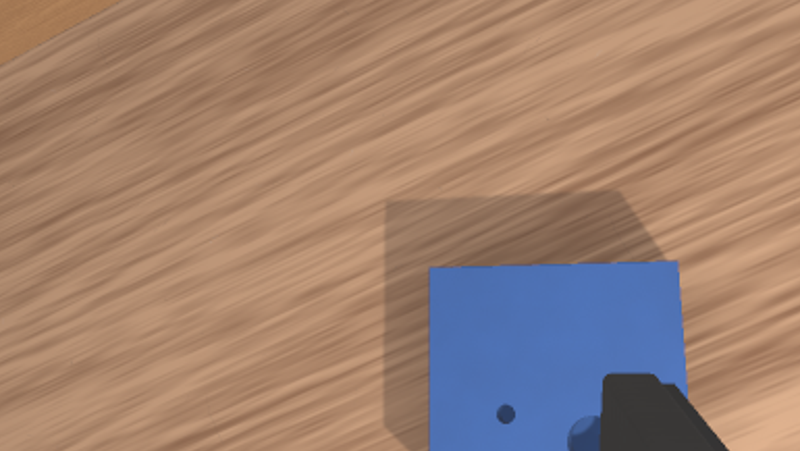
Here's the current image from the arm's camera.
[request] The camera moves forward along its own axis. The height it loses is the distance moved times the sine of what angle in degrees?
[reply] Approx. 72°
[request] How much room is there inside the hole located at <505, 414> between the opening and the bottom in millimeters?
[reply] Approx. 14 mm
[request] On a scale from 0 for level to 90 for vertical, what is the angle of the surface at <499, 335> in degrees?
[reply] Approx. 0°
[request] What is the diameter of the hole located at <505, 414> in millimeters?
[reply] Approx. 10 mm
